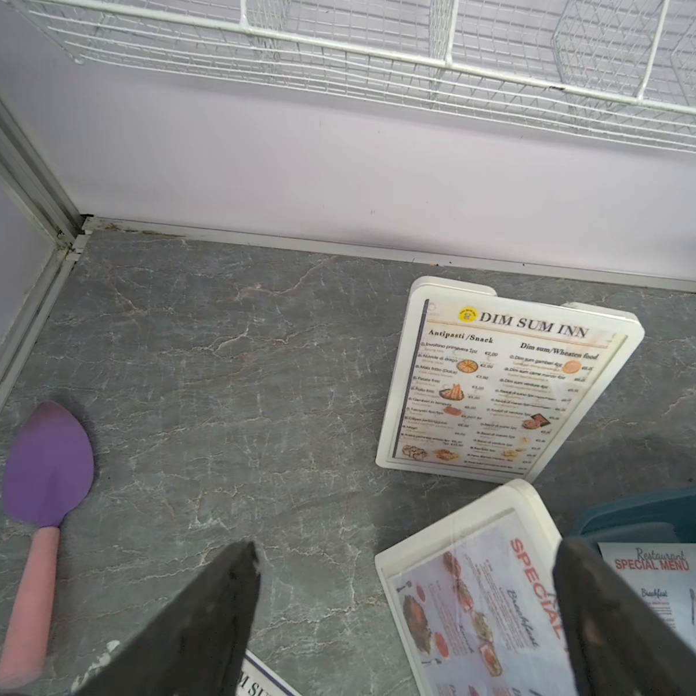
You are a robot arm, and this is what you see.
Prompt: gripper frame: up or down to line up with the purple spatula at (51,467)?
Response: Down

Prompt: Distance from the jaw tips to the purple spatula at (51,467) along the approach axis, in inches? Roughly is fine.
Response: 8 in

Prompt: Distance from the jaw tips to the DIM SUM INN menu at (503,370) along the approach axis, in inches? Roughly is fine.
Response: 8 in

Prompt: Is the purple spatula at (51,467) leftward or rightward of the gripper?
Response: Left

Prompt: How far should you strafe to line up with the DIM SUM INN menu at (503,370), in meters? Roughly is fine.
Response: 0.08 m to the right

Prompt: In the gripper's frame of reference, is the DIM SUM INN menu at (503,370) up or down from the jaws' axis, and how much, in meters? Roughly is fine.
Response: 0.07 m down

